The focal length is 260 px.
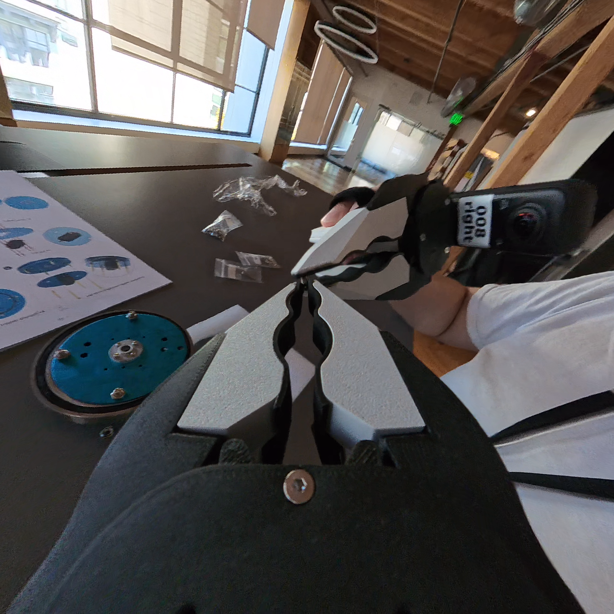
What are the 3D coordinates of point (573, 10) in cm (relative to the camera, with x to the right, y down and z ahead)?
(260.2, -289.5, 251.2)

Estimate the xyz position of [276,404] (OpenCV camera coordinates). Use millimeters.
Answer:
(-8, 27, 70)

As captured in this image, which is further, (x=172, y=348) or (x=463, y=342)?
(x=463, y=342)

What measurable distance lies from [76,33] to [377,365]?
4506 millimetres

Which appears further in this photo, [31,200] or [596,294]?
[31,200]

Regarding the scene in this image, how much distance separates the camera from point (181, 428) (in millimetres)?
65

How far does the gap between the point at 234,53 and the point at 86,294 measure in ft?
19.817

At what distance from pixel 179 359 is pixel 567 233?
26.8cm

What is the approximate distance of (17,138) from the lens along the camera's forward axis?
414 millimetres

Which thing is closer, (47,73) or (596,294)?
(596,294)

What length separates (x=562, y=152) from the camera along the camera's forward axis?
4.219 metres

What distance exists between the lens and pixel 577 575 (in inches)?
6.90

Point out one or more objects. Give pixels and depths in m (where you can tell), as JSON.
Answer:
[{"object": "printed sheet", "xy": [66, 252], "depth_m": 0.274}, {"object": "small metal screw", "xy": [302, 281]}, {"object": "dark table", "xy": [166, 206], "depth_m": 0.431}, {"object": "blue disc", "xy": [119, 358], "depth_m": 0.181}]

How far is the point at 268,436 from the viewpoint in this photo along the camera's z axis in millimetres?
76

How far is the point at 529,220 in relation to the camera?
0.547ft

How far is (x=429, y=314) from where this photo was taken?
39.1cm

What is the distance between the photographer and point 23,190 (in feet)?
1.065

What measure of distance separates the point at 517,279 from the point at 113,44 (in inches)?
227.22
